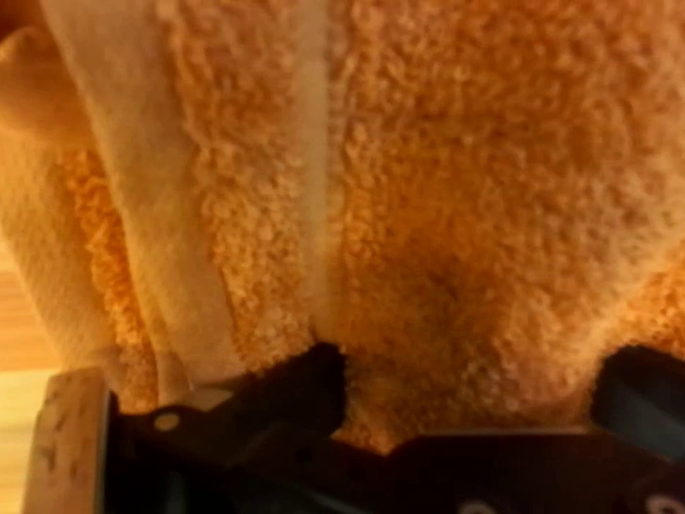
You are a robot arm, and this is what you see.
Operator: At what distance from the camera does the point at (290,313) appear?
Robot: ~11.3 cm.
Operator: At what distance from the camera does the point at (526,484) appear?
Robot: ~8.2 cm.
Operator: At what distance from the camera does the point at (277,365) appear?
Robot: ~11.6 cm.
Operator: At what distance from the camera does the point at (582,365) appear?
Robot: ~10.5 cm.
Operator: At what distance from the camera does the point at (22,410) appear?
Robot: ~14.5 cm.
